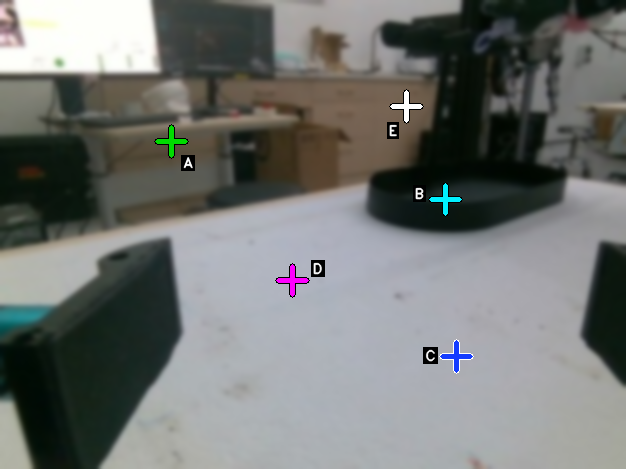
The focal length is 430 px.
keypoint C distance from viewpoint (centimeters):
22
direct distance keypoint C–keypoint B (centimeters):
33
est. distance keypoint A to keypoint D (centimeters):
195
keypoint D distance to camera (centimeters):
31
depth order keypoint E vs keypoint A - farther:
keypoint E
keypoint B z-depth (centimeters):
52
